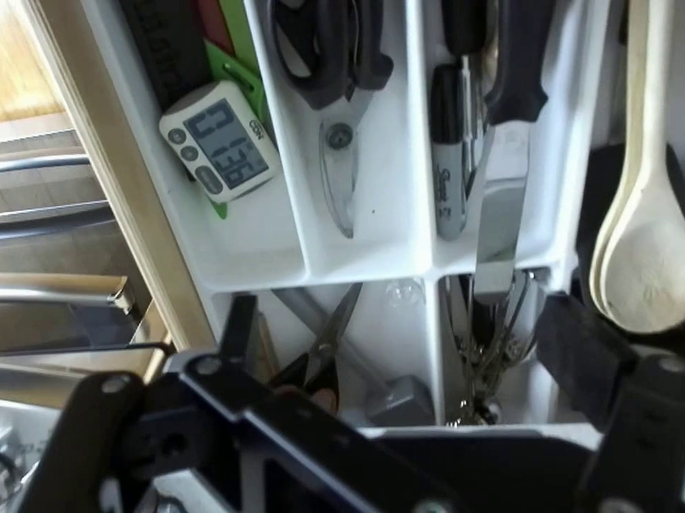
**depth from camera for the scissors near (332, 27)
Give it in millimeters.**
around 295mm

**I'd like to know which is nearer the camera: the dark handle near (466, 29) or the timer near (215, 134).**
the dark handle

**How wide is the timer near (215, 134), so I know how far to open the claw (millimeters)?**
around 61mm

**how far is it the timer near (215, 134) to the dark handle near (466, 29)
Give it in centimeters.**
around 17.0cm

